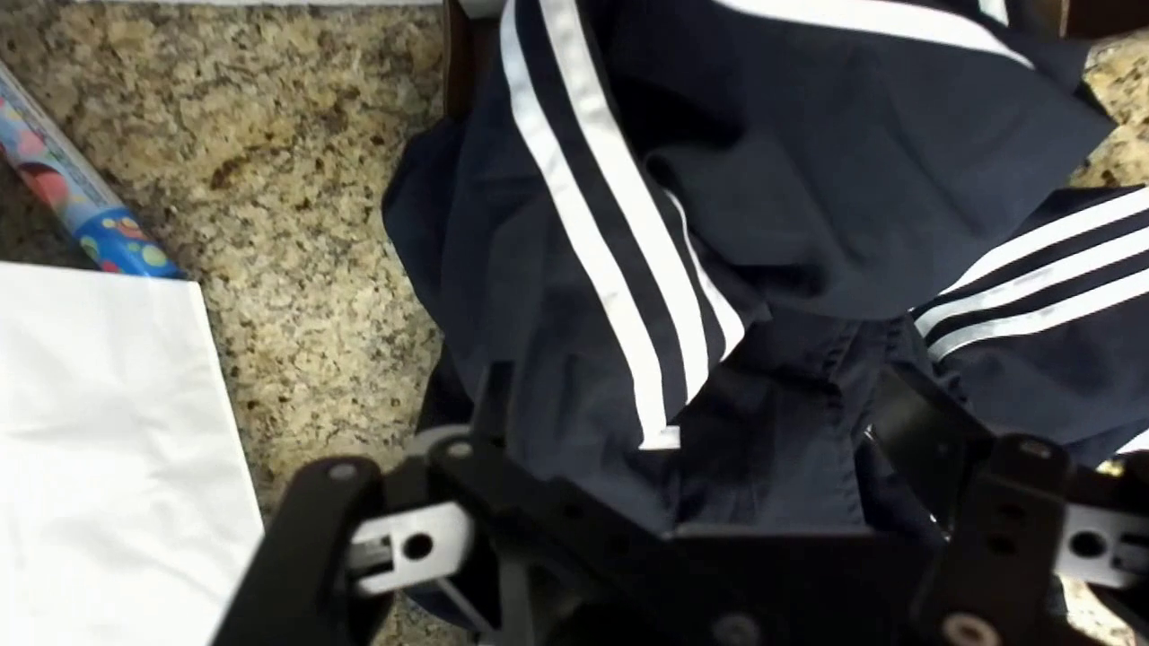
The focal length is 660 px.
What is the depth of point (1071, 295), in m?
0.329
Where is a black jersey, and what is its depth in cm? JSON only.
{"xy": [862, 161], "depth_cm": 22.9}
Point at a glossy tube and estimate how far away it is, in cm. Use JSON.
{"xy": [71, 194], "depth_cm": 40.0}
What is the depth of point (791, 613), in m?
0.081
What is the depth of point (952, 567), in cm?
7.8
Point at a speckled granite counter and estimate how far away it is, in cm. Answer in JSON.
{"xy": [277, 225], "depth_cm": 42.8}
